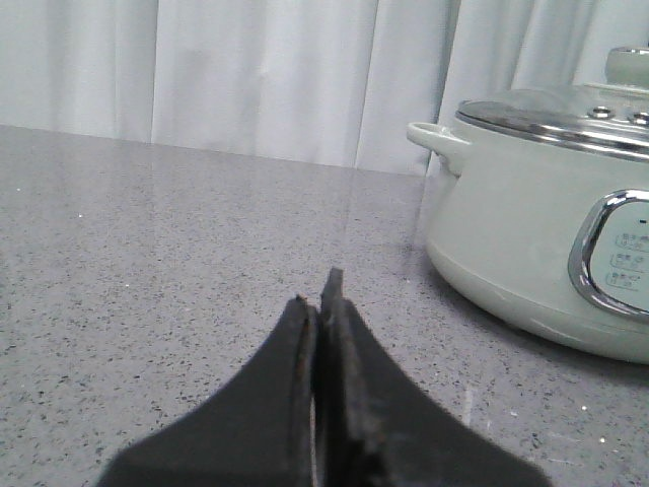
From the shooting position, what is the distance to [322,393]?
0.098m

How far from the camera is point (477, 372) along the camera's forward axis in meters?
0.288

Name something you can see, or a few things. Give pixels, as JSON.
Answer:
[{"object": "domed clear glass lid", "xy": [549, 107]}]

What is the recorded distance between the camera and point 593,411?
10.52 inches

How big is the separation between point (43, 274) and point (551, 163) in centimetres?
33.9

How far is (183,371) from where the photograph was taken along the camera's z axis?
26.2cm

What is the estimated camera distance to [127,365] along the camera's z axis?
26.2 cm

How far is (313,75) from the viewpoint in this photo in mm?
746

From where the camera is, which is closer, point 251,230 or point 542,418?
point 542,418

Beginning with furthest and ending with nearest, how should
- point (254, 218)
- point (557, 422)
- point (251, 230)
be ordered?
1. point (254, 218)
2. point (251, 230)
3. point (557, 422)

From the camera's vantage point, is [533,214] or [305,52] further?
[305,52]

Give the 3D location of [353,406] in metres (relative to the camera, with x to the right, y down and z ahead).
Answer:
(0.004, 0.025, 0.069)

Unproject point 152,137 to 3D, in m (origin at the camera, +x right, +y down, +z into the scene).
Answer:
(-0.267, -0.129, 0.772)

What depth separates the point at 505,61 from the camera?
0.738 meters

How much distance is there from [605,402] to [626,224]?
0.098m

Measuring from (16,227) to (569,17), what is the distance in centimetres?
74.2

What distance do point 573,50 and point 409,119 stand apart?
25.8cm

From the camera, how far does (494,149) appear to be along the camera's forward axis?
32.2cm
